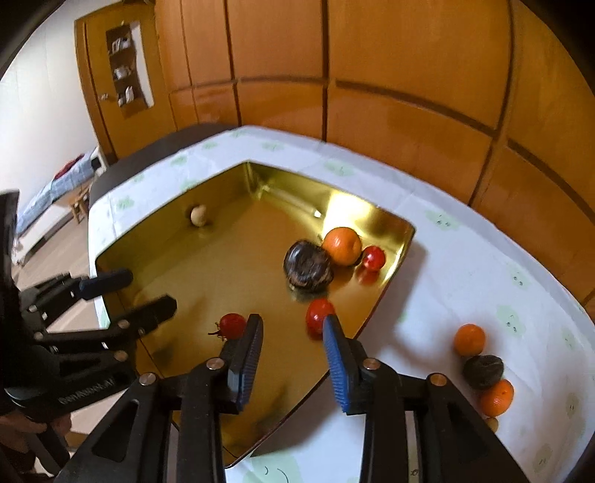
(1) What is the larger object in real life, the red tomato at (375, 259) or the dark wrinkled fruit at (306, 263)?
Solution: the dark wrinkled fruit
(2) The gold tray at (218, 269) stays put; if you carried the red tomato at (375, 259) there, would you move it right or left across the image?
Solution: left
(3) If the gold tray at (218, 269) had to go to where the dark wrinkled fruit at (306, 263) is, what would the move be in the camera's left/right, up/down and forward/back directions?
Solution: right by 10.1 centimetres, up by 0.7 centimetres and back by 4.2 centimetres
